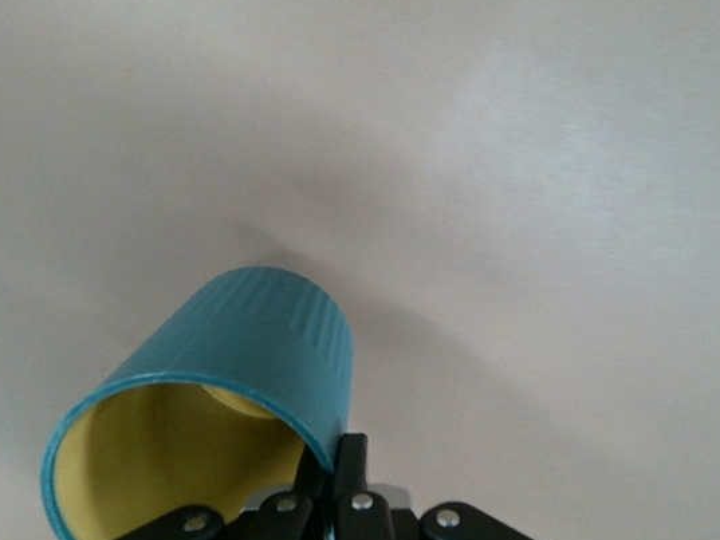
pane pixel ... no pane in this image
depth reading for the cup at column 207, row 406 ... 22.8 centimeters
